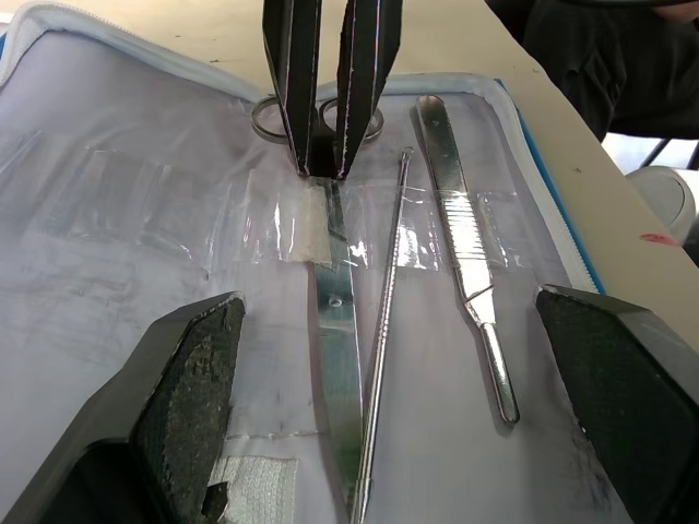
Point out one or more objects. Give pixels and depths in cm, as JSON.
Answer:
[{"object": "thin probe", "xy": [382, 328], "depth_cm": 9.9}, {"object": "flat handle", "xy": [459, 229], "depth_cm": 11.9}]

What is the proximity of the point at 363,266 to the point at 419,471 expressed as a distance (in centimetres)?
5.0

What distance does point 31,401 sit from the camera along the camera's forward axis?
7.7 cm

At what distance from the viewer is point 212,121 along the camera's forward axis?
15.1 centimetres

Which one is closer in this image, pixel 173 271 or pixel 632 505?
pixel 632 505

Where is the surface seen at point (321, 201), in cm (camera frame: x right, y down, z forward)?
(-0.8, -1.7, 12.4)

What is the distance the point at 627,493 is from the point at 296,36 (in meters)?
0.121

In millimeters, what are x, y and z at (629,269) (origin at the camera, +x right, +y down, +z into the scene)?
(77, 2, 118)

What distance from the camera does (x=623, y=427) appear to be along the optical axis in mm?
69

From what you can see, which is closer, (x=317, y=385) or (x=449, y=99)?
(x=317, y=385)

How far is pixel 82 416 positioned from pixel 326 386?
44mm

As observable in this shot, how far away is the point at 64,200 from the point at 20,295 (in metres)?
0.031

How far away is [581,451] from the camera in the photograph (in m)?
0.080

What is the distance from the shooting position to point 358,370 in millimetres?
91

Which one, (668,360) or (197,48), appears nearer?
(668,360)

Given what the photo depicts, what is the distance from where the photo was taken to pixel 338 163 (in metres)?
0.127

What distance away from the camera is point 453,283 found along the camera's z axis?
0.353 feet

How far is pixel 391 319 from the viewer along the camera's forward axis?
0.328 feet
